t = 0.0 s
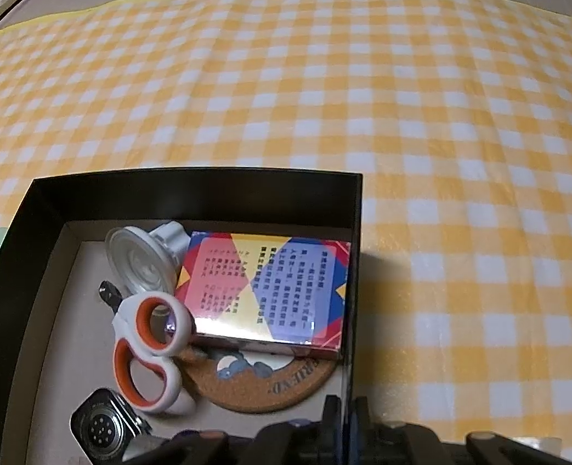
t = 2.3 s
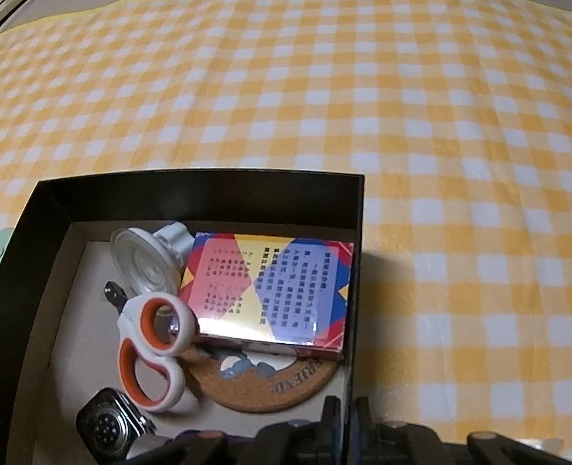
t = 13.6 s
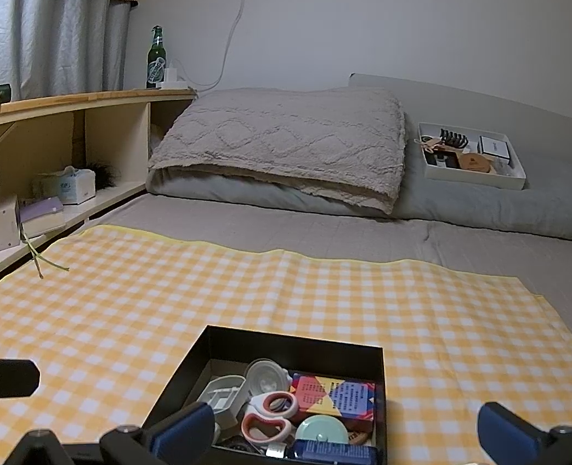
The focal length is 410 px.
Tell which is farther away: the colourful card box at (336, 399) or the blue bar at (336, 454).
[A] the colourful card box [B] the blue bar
[A]
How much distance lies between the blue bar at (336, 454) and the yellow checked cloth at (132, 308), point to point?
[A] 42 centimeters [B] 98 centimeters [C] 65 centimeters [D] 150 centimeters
[A]
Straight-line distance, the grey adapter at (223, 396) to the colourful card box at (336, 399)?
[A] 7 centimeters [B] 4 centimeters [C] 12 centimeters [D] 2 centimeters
[C]
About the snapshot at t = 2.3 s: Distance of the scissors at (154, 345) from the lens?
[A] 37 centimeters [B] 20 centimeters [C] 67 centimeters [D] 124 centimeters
[B]
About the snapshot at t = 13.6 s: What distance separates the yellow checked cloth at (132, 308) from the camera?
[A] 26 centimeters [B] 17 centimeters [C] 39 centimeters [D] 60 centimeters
[D]
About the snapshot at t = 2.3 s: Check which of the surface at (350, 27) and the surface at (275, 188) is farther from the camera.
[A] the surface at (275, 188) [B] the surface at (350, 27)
[B]
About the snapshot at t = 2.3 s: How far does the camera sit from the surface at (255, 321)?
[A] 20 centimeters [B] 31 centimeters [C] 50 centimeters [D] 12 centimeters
[A]
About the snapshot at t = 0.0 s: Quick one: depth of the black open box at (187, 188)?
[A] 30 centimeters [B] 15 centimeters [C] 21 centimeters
[C]
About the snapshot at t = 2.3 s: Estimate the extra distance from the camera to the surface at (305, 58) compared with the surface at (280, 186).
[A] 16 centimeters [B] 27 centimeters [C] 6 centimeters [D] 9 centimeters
[A]
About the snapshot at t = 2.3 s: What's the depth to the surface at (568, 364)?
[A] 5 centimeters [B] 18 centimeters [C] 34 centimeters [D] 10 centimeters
[B]
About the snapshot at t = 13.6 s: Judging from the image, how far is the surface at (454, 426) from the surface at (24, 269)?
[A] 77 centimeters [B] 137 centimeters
[A]
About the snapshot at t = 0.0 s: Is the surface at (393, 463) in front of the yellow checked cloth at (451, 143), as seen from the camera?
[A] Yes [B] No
[A]
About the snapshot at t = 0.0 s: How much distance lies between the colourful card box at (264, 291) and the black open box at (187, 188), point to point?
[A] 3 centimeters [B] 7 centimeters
[B]
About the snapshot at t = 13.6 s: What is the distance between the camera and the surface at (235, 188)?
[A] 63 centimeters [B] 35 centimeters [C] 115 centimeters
[C]
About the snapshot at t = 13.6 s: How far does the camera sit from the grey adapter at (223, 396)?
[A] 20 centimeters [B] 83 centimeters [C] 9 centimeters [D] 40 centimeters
[D]
